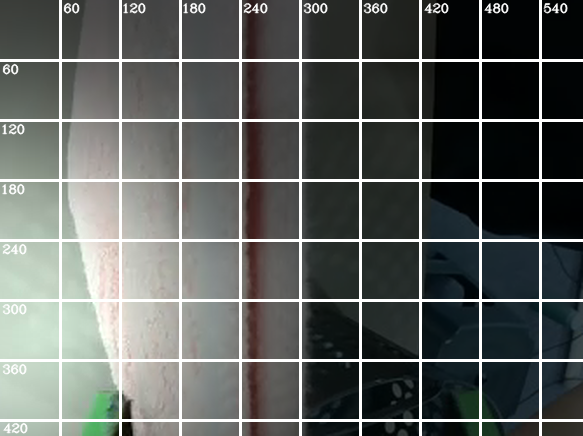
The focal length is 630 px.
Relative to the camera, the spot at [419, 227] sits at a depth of 59.8 cm.
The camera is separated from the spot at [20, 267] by 48.1 cm.
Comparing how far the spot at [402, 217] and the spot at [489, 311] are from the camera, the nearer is the spot at [402, 217].
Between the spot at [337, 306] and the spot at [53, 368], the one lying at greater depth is the spot at [337, 306].
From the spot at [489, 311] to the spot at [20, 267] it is 107.8 cm.
